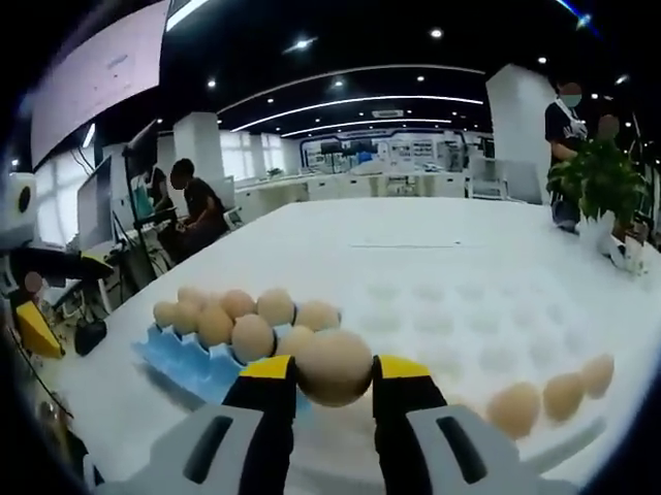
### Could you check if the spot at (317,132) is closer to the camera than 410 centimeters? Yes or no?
no

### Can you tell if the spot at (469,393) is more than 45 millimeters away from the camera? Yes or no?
yes

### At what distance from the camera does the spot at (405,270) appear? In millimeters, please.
Roughly 343 millimeters.

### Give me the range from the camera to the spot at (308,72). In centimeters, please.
Depth: 287.8 centimeters.

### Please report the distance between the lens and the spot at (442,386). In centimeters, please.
The camera is 12.4 centimeters from the spot at (442,386).

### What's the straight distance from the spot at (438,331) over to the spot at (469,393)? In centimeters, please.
Just about 7.4 centimeters.

